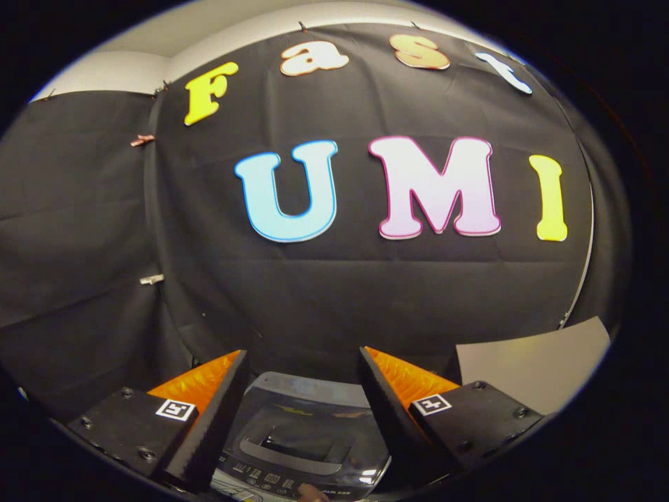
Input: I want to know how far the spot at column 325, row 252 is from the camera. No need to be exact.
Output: ~25 in.
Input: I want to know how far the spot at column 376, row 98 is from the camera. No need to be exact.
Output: ~20 in.
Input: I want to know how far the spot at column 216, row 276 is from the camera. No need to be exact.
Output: ~29 in.
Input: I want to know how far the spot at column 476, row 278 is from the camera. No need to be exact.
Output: ~21 in.
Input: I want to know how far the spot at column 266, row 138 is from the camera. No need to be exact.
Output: ~23 in.
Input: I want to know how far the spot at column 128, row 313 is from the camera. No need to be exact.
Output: ~23 in.
